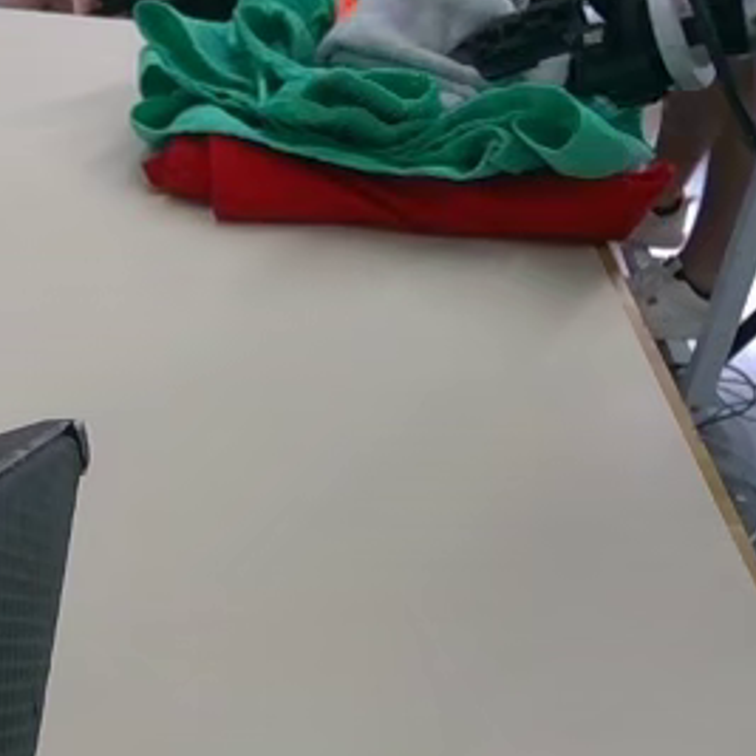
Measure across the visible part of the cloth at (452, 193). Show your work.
Physical size ≈ 22.1 cm
Opposite edges: (147, 174), (650, 206)
Size in pixels = sqrt((650 - 147)^2 + (206 - 174)^2) = 504 px
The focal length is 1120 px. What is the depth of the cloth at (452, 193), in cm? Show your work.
Distance = focal length * physical size / size in pixels = 1120 * 22.1 / 504 = 49.1 cm
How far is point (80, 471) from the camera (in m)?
0.105
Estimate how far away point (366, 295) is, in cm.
42.8
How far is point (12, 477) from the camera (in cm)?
8.4
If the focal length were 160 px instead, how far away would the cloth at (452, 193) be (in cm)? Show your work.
Distance = focal length * physical size / size in pixels = 160 * 22.1 / 504 = 7.0 cm
